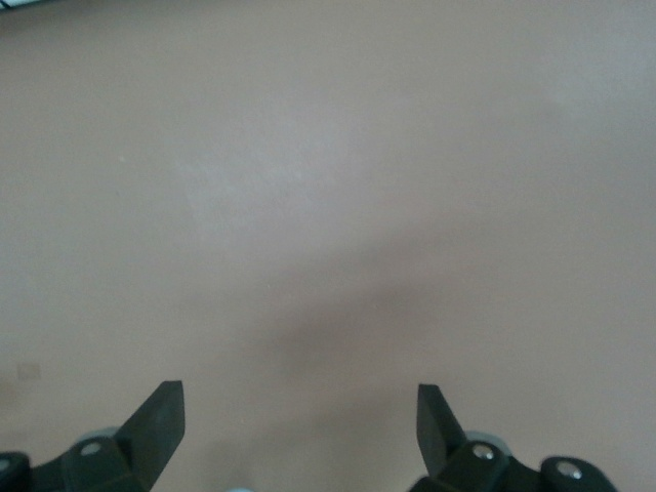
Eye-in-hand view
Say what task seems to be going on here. No clear task is visible, as the gripper is just facing a mostly bare, pale surface.
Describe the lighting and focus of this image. The light is soft and a little dim, with hazy reflections on the surface and low contrast overall.
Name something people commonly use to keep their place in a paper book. A bookmark
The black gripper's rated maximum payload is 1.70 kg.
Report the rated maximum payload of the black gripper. The black gripper's rated maximum payload is 1.70 kg.
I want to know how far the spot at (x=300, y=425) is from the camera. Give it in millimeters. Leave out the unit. 586
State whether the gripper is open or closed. It is open.
